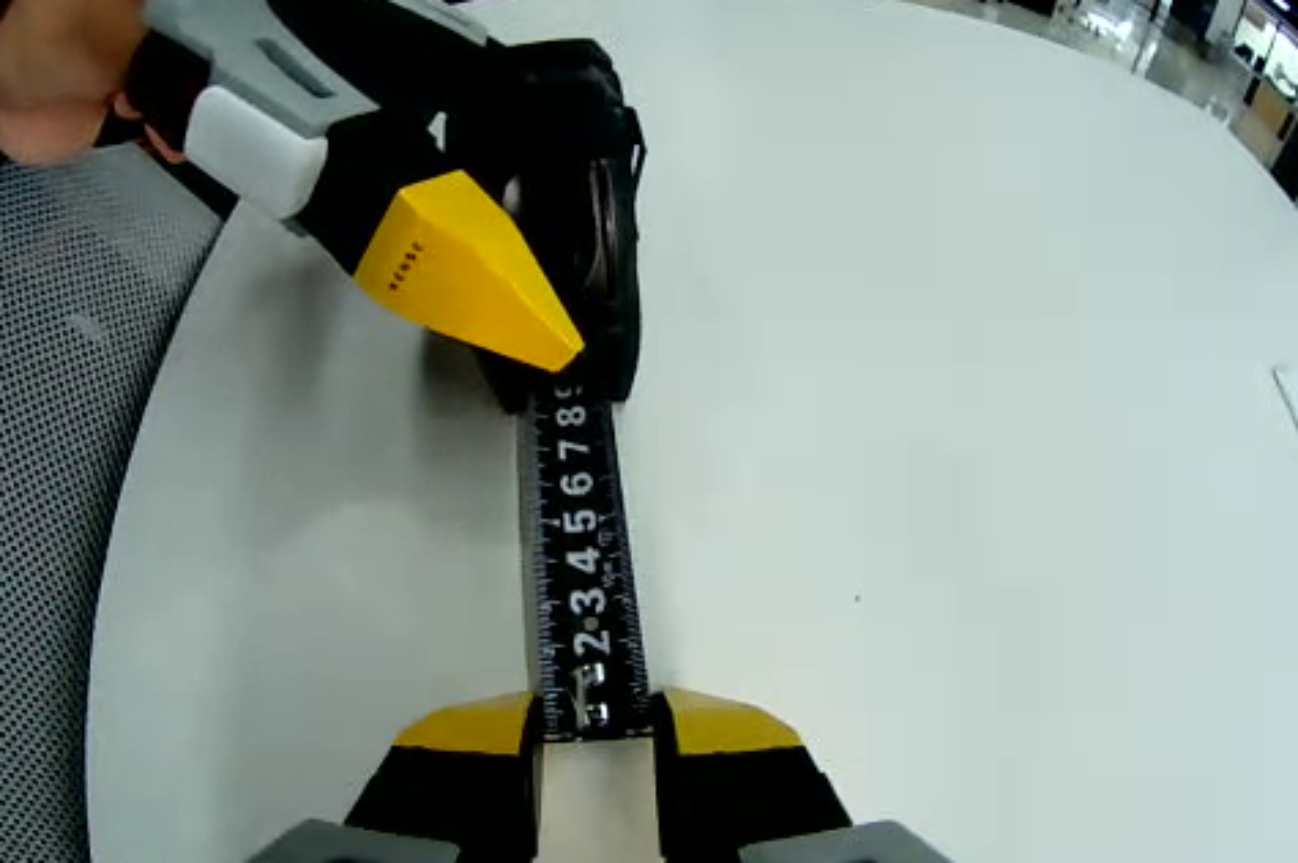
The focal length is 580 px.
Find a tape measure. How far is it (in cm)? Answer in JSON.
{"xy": [588, 651], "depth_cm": 11.9}
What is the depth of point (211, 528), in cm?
15.7
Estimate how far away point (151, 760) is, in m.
0.117
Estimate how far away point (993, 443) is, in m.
0.150
